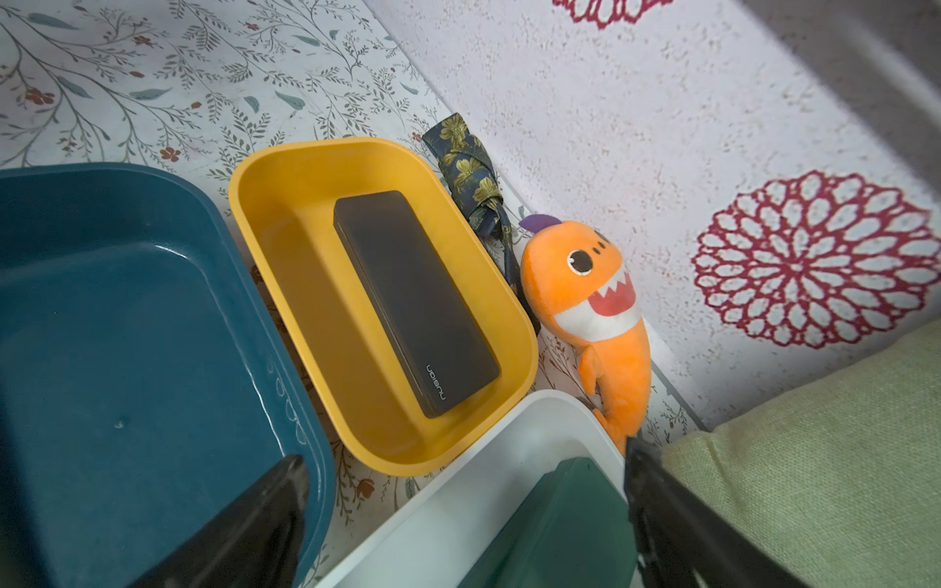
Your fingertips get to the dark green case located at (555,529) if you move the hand 59 mm right, 147 mm down and 68 mm forward.
